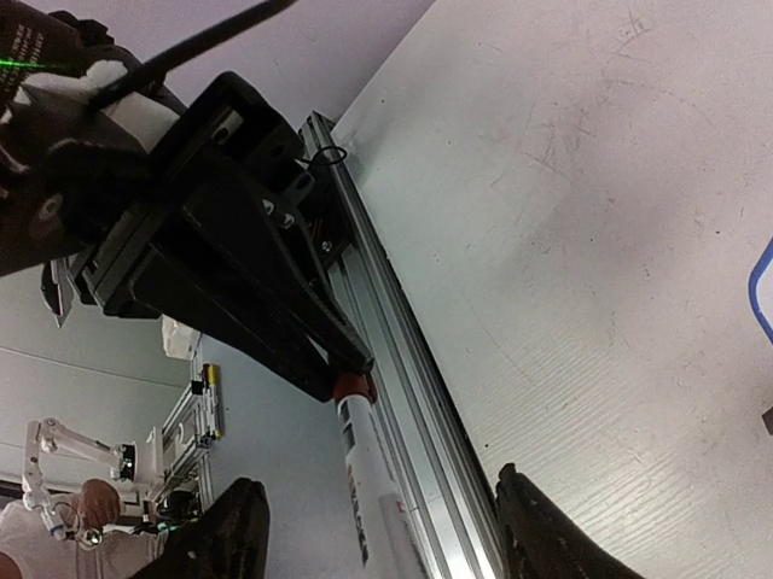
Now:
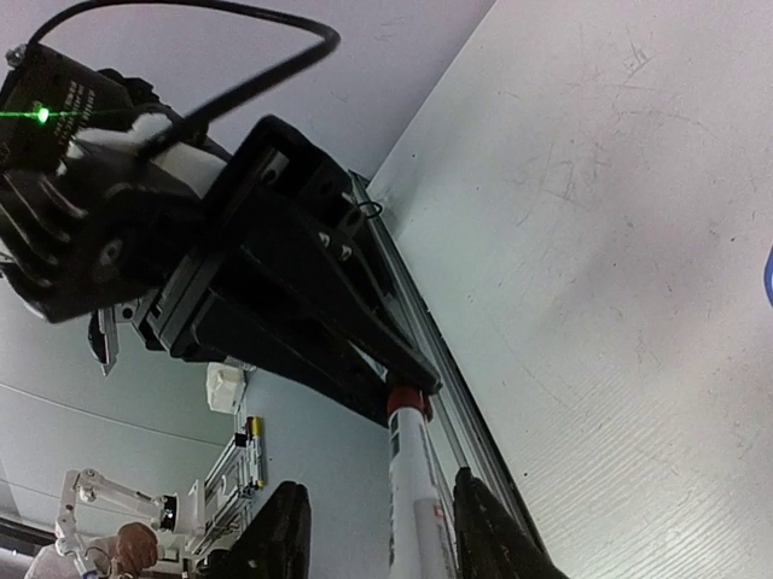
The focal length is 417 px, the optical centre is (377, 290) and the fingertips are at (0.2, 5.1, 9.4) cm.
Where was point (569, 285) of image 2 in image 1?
[541, 255]
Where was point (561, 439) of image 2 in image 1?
[524, 414]
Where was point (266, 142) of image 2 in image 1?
[221, 101]
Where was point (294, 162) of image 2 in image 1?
[247, 122]
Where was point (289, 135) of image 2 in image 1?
[245, 94]
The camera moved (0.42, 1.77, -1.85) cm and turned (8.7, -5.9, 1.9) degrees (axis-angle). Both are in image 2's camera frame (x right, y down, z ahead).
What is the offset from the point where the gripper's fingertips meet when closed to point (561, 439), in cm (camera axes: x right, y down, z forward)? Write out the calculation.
Match in image 1: (524, 414)
Lens distortion: too large to triangulate
Depth by eye ≈ 27.1 cm
Right of the camera ≈ 13.4 cm
Down from the camera ≈ 10.9 cm
Offset = (right, down, depth) - fingertips = (13.4, 10.9, 27.1) - (0.2, 5.1, 9.4) = (13.2, 5.8, 17.7) cm
Between the fingers? no
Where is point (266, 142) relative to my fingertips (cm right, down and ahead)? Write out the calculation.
Match in image 1: (221, 101)
Lens distortion: too large to triangulate
Depth by eye ≈ 14.2 cm
Right of the camera ≈ -4.0 cm
Down from the camera ≈ -5.4 cm
Offset = (right, down, depth) - fingertips = (-4.0, -5.4, 14.2) - (0.2, 5.1, 9.4) = (-4.2, -10.5, 4.8) cm
Between the fingers? no
